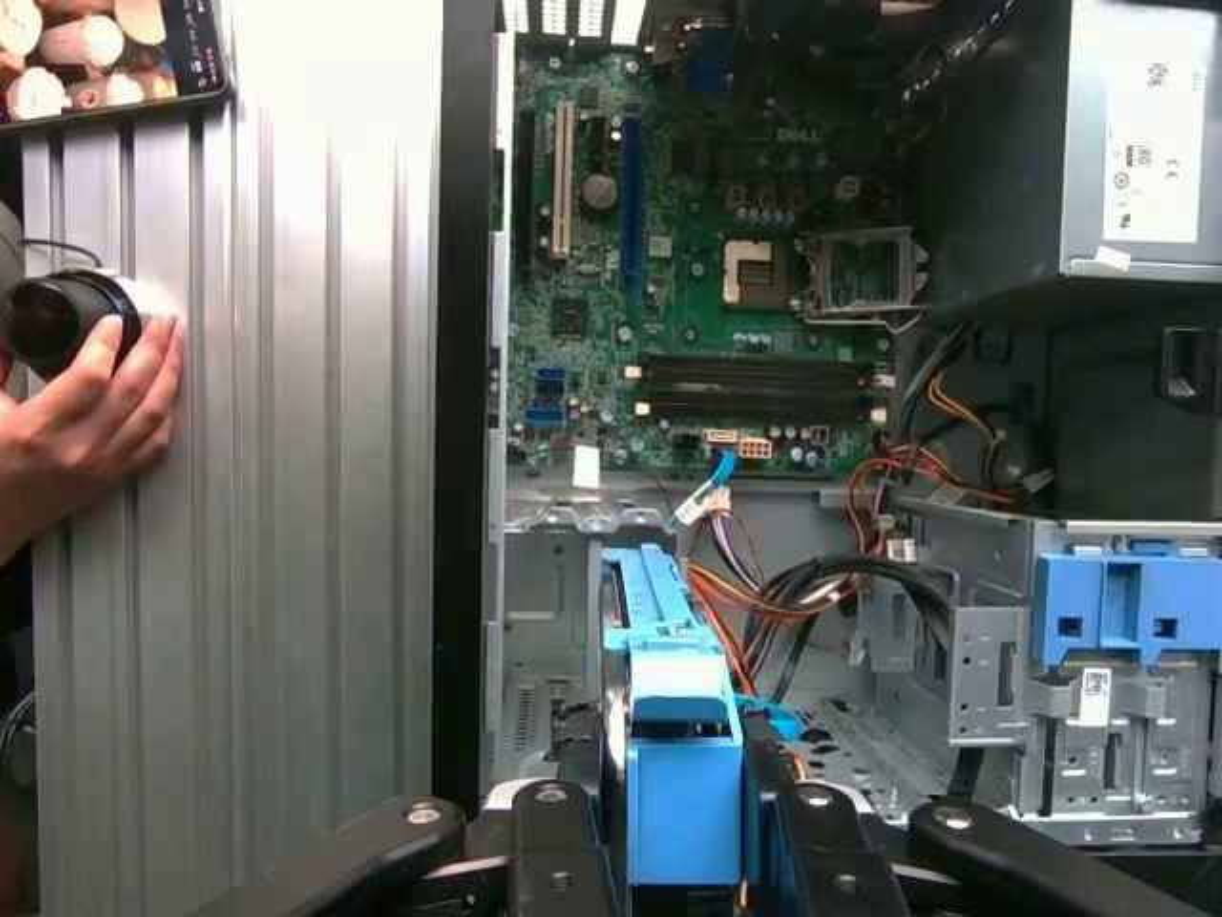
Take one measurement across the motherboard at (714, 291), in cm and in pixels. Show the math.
Physical span: about 23.2 cm
Endpoints: (707, 465), (724, 70)
Span in the image = sqrt((724 - 707)^2 + (465 - 70)^2) = 395 px
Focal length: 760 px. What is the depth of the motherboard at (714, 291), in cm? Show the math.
Depth = focal length * physical span / span in the image = 760 * 23.2 / 395 = 44.6 cm
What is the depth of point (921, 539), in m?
0.42
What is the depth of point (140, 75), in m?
0.43
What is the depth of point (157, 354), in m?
0.42
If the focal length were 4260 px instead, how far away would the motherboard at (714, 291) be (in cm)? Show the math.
Depth = focal length * physical span / span in the image = 4260 * 23.2 / 395 = 250.2 cm
